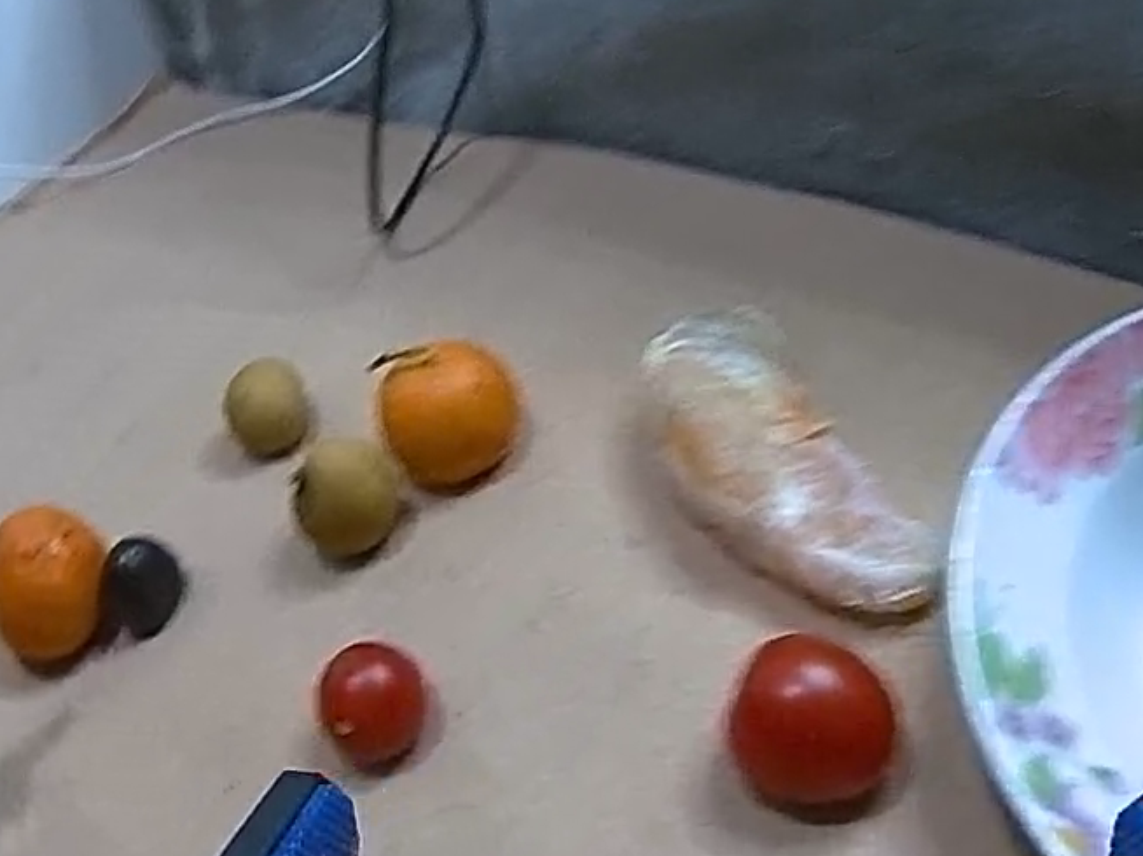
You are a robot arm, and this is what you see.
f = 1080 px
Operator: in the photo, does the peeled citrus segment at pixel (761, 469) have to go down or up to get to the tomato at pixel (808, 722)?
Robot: Down
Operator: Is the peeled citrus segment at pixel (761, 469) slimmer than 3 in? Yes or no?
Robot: Yes
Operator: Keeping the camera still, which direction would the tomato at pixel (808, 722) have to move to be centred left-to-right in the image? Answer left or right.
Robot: Left
